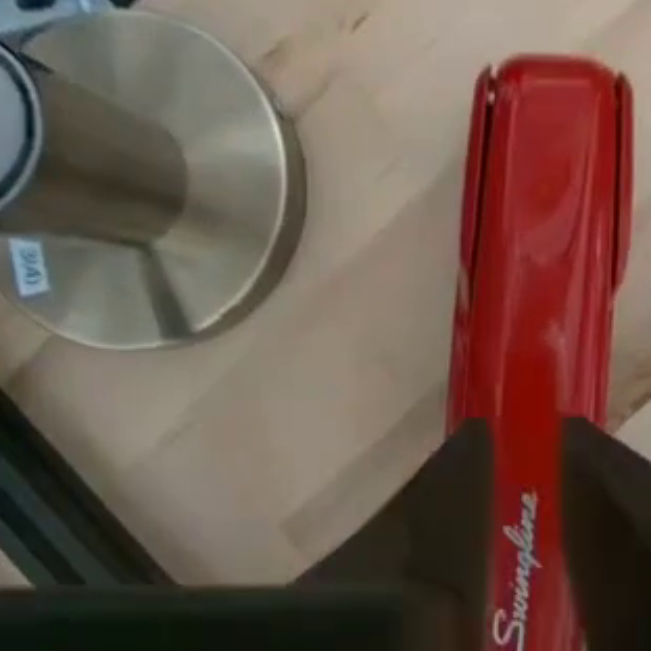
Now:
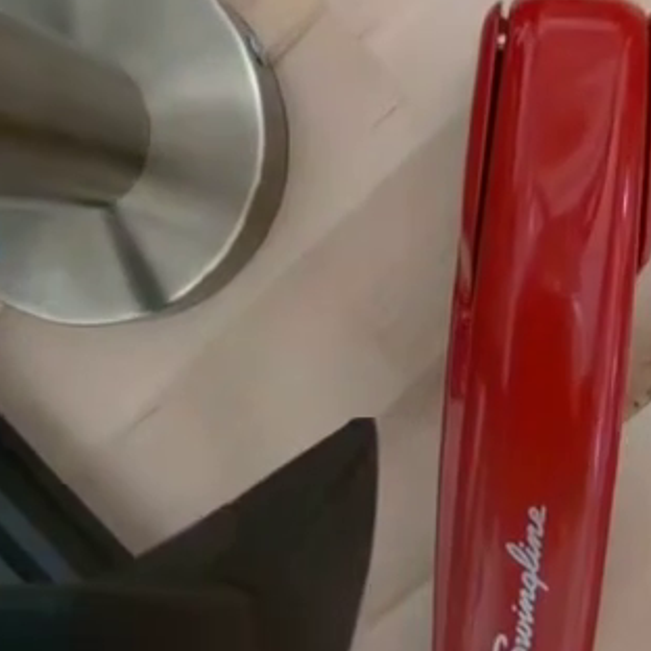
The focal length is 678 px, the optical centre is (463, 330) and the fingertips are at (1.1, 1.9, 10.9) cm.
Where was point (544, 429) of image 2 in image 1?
[534, 426]
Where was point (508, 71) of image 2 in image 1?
[496, 124]
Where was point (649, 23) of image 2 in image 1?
[616, 82]
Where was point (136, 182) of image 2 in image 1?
[173, 225]
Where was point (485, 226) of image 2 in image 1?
[479, 259]
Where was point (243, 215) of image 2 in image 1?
[265, 255]
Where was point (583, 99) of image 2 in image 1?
[561, 146]
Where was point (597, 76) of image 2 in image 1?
[573, 125]
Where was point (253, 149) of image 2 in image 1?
[276, 195]
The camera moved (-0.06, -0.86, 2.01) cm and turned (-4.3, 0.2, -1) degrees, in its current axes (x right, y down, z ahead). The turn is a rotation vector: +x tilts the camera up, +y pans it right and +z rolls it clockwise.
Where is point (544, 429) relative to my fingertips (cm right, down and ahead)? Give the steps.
Match in image 1: (534, 426)
Lens distortion: small
Corrected for the turn = (534, 426) rotated by (4.3, -0.2, 1) degrees = (530, 376)
Disparity in y = 376 - 429 = -53 px
Pixels from centre = 376 - 330 = 46 px
Depth = (focal length * move down - pixels from centre * move ahead) / disparity = (678 * (-0.86) - 46 * 2.01) / (-53) = (-583.08 - 92.46) / (-53) = -675.54 / (-53) = 12.7 cm
Right of the camera = (x - centre x) * depth / focal length = (544 - 463) * 12.7 / 678 = 1.5 cm
Down from the camera = (y - centre y) * depth / focal length = (429 - 330) * 12.7 / 678 = 1.9 cm
Offset = (right, down, depth) - fingertips = (1.5, 1.9, 12.7) - (1.1, 1.9, 10.9) = (0.4, 0.0, 1.8) cm
Between the fingers? no
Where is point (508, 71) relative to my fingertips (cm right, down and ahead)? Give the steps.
Match in image 1: (496, 124)
Lens distortion: small
Corrected for the turn = (496, 124) rotated by (4.3, -0.2, 1) degrees = (499, 68)
Disparity in x = 499 - 508 = -9 px, too small to triangulate
Depth by eye ~ 13.0 cm
Right of the camera = (x - centre x) * depth / focal length = (508 - 463) * 13.0 / 678 = 0.9 cm
Down from the camera = (y - centre y) * depth / focal length = (71 - 330) * 13.0 / 678 = -5.0 cm
Offset = (right, down, depth) - fingertips = (0.9, -5.0, 13.0) - (1.1, 1.9, 10.9) = (-0.2, -6.9, 2.1) cm
Between the fingers? no
